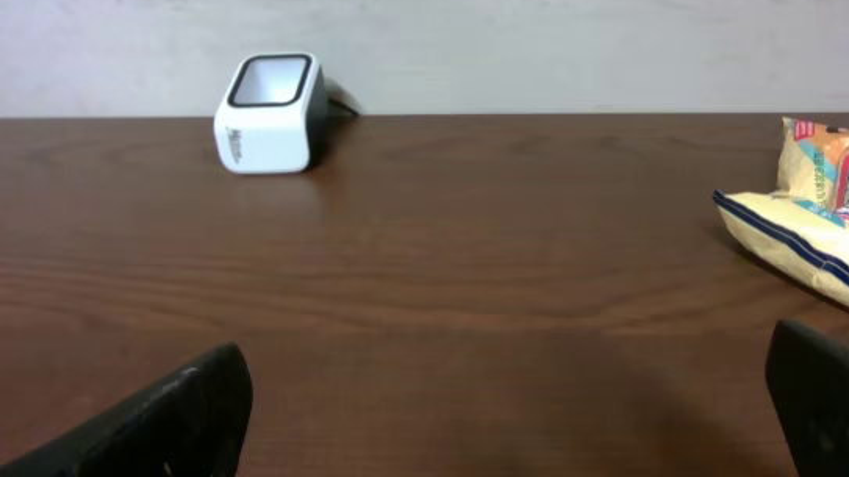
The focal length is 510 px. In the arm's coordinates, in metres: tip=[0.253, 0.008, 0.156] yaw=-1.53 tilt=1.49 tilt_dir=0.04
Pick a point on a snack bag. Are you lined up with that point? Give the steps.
Snack bag: at (832, 227)
Where the gripper would land if lowered vertically: below the image
Offset right in the image ≈ 0.213 m
Offset up in the image ≈ 0.205 m
Image right, in the arm's axes = (cos(yaw), sin(yaw)) = (cos(-1.53), sin(-1.53)) = (0.041, -0.999)
Image up, in the arm's axes = (-sin(yaw), cos(yaw)) = (0.999, 0.041)
Move = offset right × image right + offset up × image up = 0.213 × (0.041, -0.999) + 0.205 × (0.999, 0.041) = (0.214, -0.204) m
Goal = tip + move = (0.253, 0.008) + (0.214, -0.204) = (0.467, -0.196) m
Length of the move = √(0.214² + (-0.204)²) = 0.296 m
Lined up (within 0.02 m)? 0.296 ≥ 0.02, so no
